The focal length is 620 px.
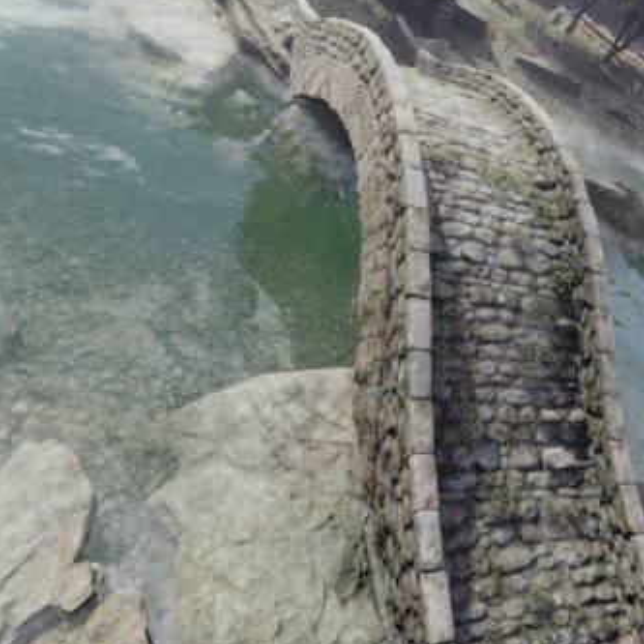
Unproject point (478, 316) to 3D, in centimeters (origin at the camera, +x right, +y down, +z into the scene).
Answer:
(262, -12, 1000)

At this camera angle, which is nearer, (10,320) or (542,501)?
(542,501)

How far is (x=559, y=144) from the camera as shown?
11556mm

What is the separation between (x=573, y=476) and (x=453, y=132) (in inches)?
264

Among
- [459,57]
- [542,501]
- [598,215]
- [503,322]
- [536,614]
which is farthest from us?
[459,57]

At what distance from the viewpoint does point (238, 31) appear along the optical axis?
16794mm

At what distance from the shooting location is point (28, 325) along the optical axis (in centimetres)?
1087

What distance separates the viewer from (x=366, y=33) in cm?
1188

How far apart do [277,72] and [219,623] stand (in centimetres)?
1363

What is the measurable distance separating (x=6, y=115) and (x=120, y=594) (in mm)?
10674

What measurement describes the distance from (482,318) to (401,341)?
177 cm

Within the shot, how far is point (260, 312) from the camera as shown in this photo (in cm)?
1284

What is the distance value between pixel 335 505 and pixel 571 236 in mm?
6363

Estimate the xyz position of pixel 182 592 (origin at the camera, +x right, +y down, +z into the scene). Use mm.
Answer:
(-1514, 3081, 8002)

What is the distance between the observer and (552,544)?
941 cm

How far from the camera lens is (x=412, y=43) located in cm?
1836

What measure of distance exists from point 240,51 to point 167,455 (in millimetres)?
11581

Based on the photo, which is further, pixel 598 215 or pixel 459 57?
pixel 459 57

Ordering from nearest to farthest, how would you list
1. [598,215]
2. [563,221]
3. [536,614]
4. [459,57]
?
[536,614] → [563,221] → [598,215] → [459,57]

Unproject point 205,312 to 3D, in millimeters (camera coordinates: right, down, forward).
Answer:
(-2091, -263, 12381)

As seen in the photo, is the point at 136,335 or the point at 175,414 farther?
the point at 136,335

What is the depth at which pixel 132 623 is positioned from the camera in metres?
7.36

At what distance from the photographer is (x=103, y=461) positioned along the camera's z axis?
960 centimetres
